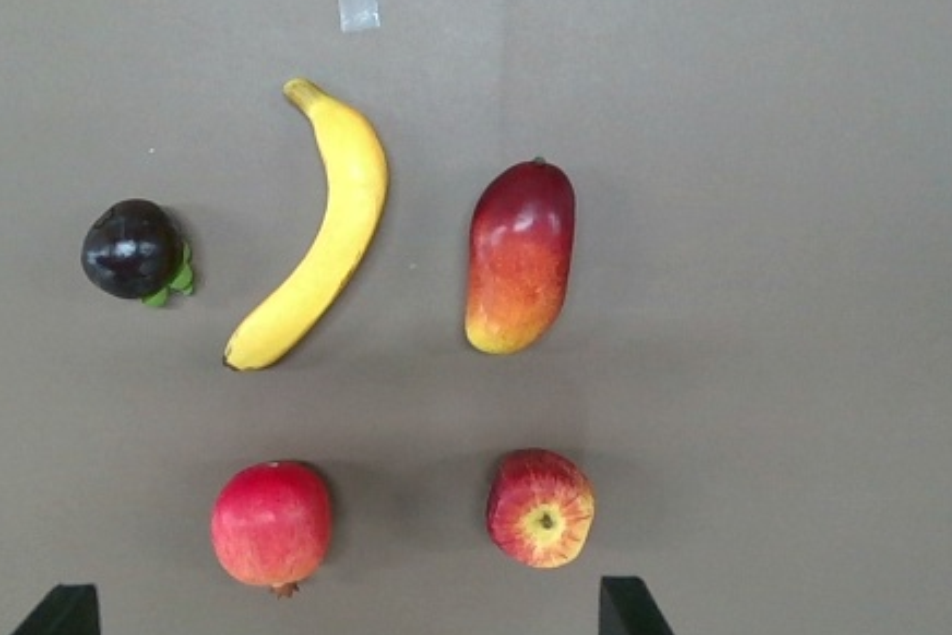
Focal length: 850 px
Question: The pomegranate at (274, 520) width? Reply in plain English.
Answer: Width-wise, the pomegranate at (274, 520) comes in at 73 mm.

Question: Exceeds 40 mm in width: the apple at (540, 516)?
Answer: yes

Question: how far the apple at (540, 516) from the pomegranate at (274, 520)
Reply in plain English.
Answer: The direct distance between the apple at (540, 516) and the pomegranate at (274, 520) works out to 163 mm.

